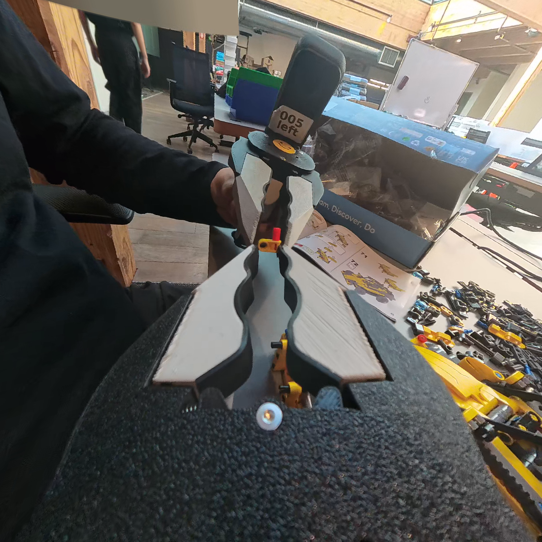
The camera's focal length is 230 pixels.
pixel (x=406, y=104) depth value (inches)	102
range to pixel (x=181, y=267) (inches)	49
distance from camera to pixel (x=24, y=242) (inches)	6
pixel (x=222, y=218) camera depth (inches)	12
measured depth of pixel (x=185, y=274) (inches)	48
